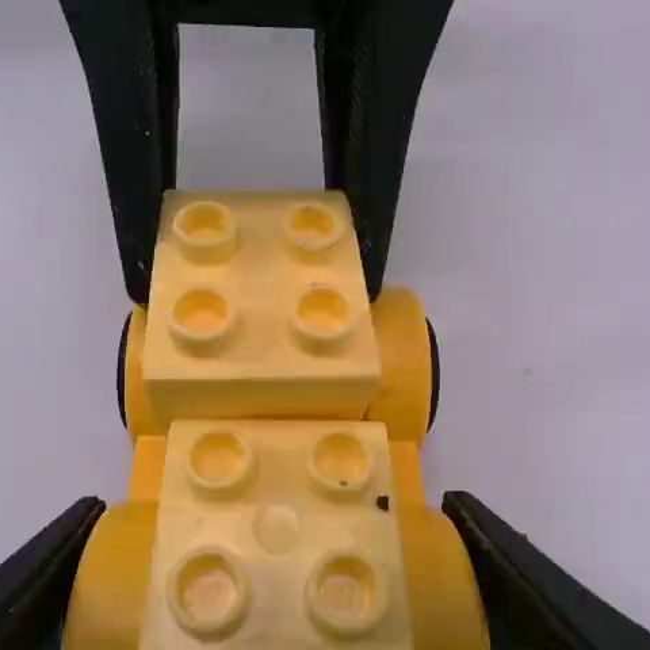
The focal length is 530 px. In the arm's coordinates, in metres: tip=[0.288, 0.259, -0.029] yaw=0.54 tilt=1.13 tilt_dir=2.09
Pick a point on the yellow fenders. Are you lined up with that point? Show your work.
Yellow fenders: pixel (110, 584)
Spot straight below the gripper: (279, 525)
Error right in the picture ~ -0.023 m
Error up in the picture ~ -0.015 m
Picture right, in the arm's axes = (cos(yaw), sin(yaw)) = (cos(0.54), sin(0.54)) = (0.858, 0.514)
Picture up, in the arm's axes = (-sin(yaw), cos(yaw)) = (-0.514, 0.858)
Move = error right * picture right + error up * picture up = -0.023 * (0.858, 0.514) + (-0.015) * (-0.514, 0.858) = (-0.012, -0.025) m
New position = tip + move = (0.288, 0.259) + (-0.012, -0.025) = (0.276, 0.234) m
Length of the move = sqrt((-0.012)**2 + (-0.025)**2) = 0.028 m
Lined up (within 0.02 m)? 0.028 >= 0.02, so no
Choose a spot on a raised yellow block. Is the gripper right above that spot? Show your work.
Raised yellow block: pixel (262, 387)
Spot straight below the gripper: (279, 525)
Error right in the picture ~ -0.003 m
Error up in the picture ~ 0.008 m
Picture right, in the arm's axes = (cos(yaw), sin(yaw)) = (cos(0.54), sin(0.54)) = (0.858, 0.514)
Picture up, in the arm's axes = (-sin(yaw), cos(yaw)) = (-0.514, 0.858)
Move = error right * picture right + error up * picture up = -0.003 * (0.858, 0.514) + 0.008 * (-0.514, 0.858) = (-0.007, 0.005) m
New position = tip + move = (0.288, 0.259) + (-0.007, 0.005) = (0.281, 0.264) m
Length of the move = sqrt((-0.007)**2 + 0.005**2) = 0.009 m
Lined up (within 0.02 m)? 0.009 < 0.02, so yes
